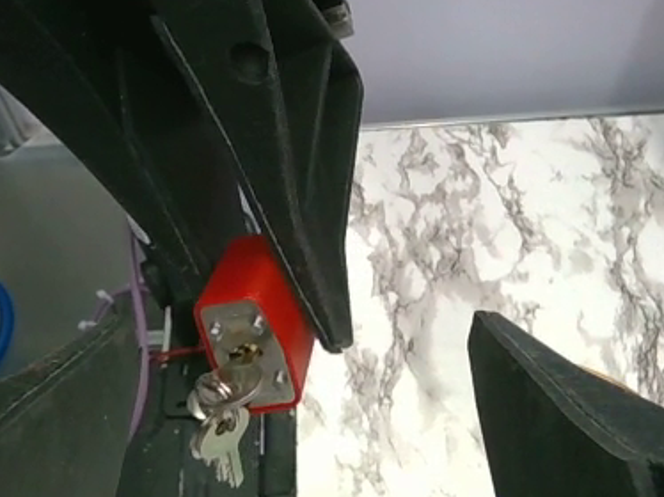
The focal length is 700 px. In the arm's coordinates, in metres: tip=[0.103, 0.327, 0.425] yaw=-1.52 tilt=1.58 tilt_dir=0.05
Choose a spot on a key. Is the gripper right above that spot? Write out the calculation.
Key: pixel (217, 437)
Spot straight below the gripper: (307, 366)
Gap right in the image ≈ -0.021 m
Gap up in the image ≈ -0.014 m
Image right, in the arm's axes = (cos(yaw), sin(yaw)) = (cos(-1.52), sin(-1.52)) = (0.051, -0.999)
Image up, in the arm's axes = (-sin(yaw), cos(yaw)) = (0.999, 0.051)
Move = gap right × image right + gap up × image up = -0.021 × (0.051, -0.999) + (-0.014) × (0.999, 0.051) = (-0.015, 0.020) m
Target = tip + move = (0.103, 0.327) + (-0.015, 0.020) = (0.088, 0.347) m
Length of the move = √((-0.015)² + 0.020²) = 0.025 m
Lined up (within 0.02 m)? 0.025 ≥ 0.02, so no
